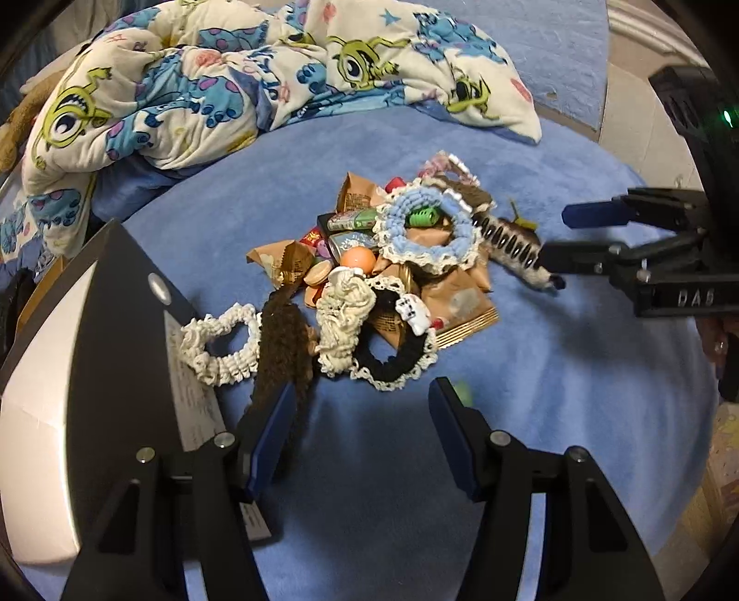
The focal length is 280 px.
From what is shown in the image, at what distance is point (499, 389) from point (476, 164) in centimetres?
25.7

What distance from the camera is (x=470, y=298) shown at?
0.505 feet

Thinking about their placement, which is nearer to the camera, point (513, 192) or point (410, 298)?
point (410, 298)

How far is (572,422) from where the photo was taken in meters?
0.127

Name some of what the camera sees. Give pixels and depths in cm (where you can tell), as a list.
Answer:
- black lace-edged scrunchie [392, 358]
- blue bedspread [531, 416]: 13.6 cm
- cream scrunchie [221, 344]: 20.2 cm
- brown scrunchie [282, 341]: 16.0 cm

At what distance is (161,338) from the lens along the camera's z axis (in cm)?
13.2

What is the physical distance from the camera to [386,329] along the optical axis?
173 mm

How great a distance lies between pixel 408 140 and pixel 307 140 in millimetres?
180

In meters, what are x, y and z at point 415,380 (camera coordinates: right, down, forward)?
(0.032, 0.042, 0.164)

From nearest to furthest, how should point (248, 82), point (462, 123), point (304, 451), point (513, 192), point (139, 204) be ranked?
point (304, 451), point (513, 192), point (462, 123), point (248, 82), point (139, 204)

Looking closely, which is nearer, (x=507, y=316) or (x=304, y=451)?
(x=304, y=451)

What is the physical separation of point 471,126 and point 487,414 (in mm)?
408

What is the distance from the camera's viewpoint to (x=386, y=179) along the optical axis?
11.61 inches

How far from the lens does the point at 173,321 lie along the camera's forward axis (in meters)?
0.155

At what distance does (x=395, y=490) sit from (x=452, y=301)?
4.33 inches

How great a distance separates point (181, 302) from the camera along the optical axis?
181mm

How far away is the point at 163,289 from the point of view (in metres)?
0.155

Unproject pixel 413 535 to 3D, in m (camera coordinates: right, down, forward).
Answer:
(0.027, 0.120, 0.114)
